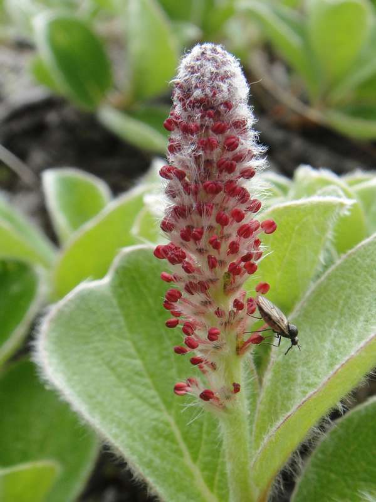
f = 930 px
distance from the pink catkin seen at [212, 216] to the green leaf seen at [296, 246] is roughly 1 centimeter
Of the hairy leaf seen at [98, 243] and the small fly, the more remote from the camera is the hairy leaf.
